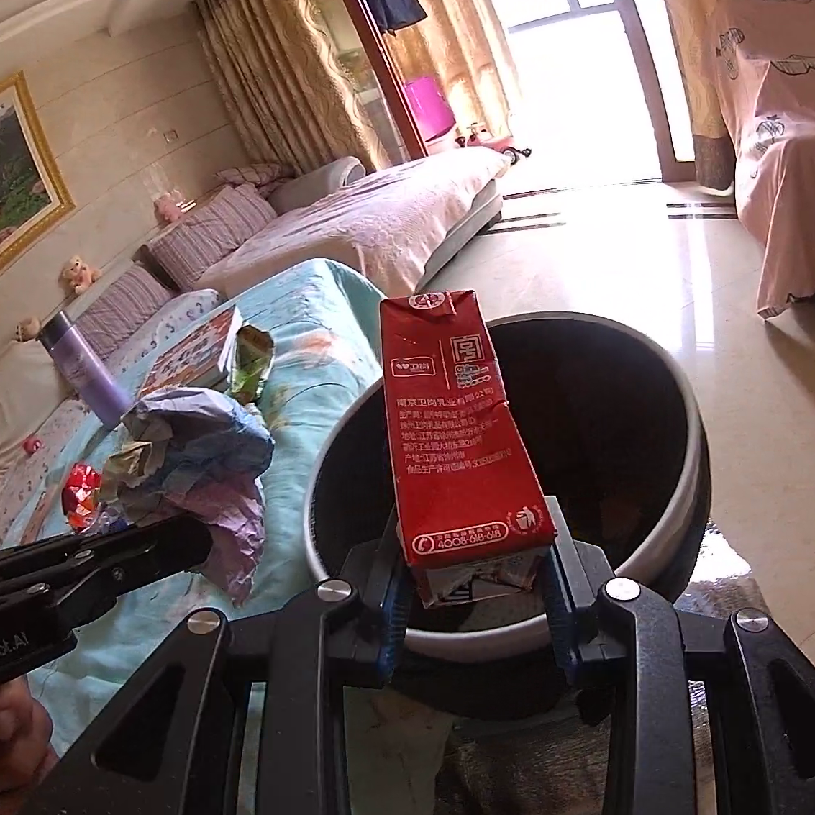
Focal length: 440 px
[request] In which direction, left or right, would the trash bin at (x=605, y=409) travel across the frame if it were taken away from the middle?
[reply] right
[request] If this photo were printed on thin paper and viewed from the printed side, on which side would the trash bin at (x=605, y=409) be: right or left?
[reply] right
